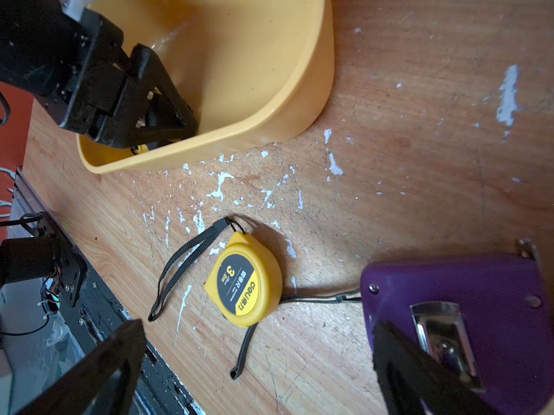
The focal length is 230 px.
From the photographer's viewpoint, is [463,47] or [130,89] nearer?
[463,47]

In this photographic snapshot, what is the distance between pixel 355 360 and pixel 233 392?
0.113 m

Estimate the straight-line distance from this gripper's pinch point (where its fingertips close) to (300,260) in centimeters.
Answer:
8.2

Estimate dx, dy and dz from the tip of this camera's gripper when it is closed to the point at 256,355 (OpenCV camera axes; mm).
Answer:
(-12, 63, 94)

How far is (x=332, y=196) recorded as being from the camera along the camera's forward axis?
0.537 ft

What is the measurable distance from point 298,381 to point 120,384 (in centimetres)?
13.1

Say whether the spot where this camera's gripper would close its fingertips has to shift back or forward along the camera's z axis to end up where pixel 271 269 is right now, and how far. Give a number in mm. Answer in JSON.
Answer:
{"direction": "forward", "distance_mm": 67}

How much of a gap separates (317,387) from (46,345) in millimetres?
504

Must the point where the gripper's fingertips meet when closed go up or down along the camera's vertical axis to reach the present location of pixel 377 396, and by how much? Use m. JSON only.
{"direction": "down", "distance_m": 0.059}

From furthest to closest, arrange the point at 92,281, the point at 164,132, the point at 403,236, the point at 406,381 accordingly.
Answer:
the point at 92,281 > the point at 164,132 > the point at 403,236 > the point at 406,381

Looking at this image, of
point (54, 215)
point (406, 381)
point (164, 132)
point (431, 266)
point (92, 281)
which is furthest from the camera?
point (54, 215)

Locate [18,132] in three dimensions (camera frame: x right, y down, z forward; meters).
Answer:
(-0.592, -0.161, 0.488)

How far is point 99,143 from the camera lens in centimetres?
15.9

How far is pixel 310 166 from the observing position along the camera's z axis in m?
0.171

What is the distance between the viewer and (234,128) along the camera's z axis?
0.401 feet

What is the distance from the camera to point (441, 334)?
4.26 inches

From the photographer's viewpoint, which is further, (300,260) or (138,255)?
(138,255)

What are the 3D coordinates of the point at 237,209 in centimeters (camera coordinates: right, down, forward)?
(-3.6, 0.1, 20.2)

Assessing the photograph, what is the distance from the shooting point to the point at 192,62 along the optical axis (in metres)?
0.227

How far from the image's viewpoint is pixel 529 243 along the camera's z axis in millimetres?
120

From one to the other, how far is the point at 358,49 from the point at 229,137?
0.106 metres

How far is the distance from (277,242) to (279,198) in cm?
3.2

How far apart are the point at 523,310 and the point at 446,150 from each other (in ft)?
0.251

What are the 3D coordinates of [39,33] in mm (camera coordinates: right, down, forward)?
(-134, -92, 120)

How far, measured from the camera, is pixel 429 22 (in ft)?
0.456

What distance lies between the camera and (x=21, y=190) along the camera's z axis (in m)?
0.482
